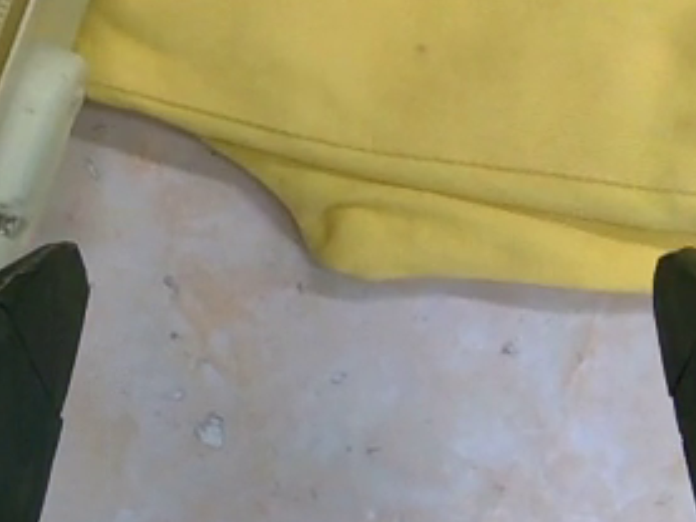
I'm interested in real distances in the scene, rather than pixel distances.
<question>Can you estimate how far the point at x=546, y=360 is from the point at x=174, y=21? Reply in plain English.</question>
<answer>About 147 millimeters apart.</answer>
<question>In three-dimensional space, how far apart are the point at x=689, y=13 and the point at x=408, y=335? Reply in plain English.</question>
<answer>125 millimeters or so.</answer>
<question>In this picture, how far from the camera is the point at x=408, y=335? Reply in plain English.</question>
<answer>295 millimeters or so.</answer>
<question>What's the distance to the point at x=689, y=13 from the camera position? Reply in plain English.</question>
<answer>The point at x=689, y=13 sits about 277 millimeters away.</answer>
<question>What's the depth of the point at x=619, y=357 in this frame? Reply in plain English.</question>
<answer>It's 298 millimeters away.</answer>
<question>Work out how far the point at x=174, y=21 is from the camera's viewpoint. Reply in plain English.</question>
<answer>267 millimeters or so.</answer>
